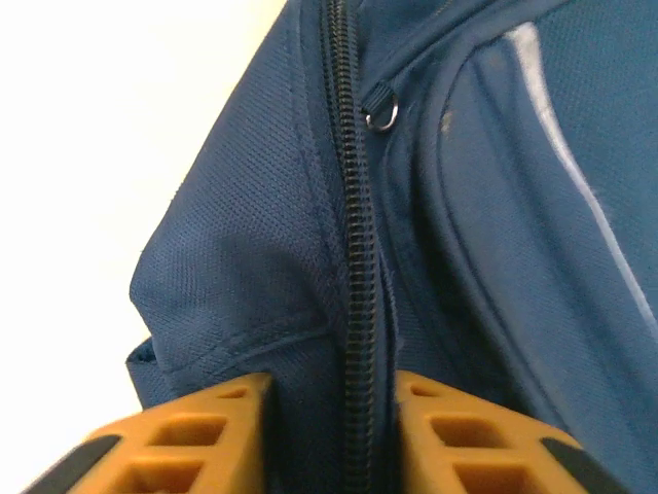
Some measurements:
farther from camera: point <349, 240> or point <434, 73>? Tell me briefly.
Looks like point <434, 73>.

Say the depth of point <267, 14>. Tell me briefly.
Looks like 13.9 cm.

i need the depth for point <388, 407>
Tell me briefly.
Approximately 7.7 cm.

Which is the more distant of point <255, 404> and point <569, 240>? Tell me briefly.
My answer is point <569, 240>.

